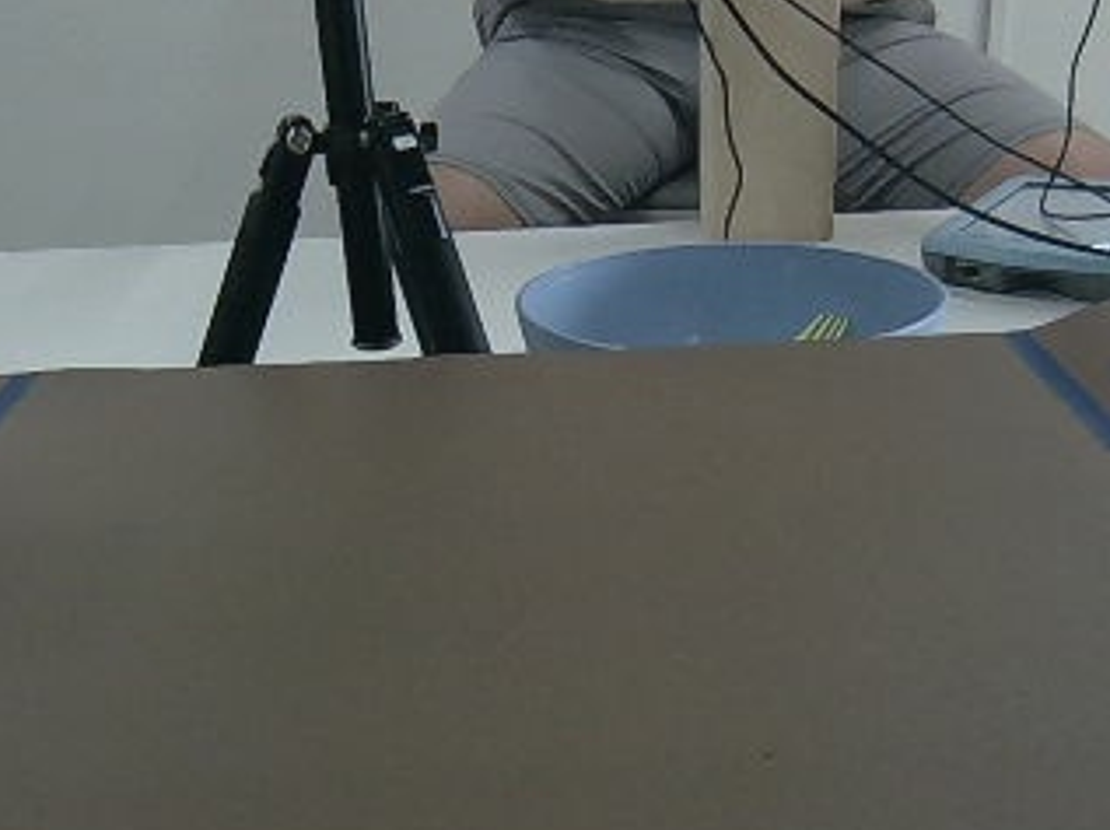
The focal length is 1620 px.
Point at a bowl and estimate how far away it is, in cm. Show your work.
Position in the image: (698, 292)
Opposite edges: (519, 302), (939, 285)
Apparent span = sqrt((939 - 519)^2 + (302 - 285)^2) = 420 px
Physical span ≈ 19.7 cm
Depth = focal length * physical span / apparent span = 1620 * 19.7 / 420 = 76.0 cm
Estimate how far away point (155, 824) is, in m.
0.362
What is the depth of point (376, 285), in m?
0.722
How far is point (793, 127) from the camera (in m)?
1.192
